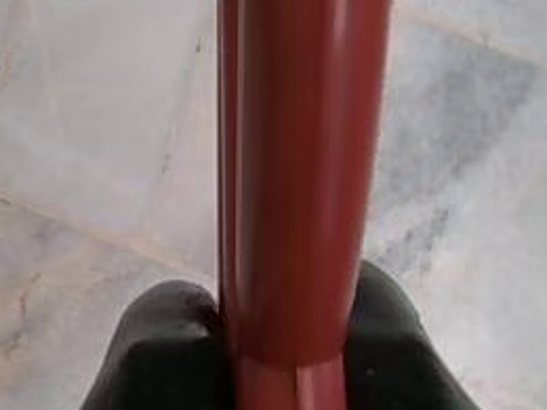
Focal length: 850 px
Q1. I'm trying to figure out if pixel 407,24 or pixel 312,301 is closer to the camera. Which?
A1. pixel 312,301

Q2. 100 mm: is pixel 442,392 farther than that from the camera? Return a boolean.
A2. False

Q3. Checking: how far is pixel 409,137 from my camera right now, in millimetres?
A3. 688

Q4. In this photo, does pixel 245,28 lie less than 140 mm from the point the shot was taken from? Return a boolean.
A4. True

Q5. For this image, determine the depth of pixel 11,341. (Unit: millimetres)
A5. 618

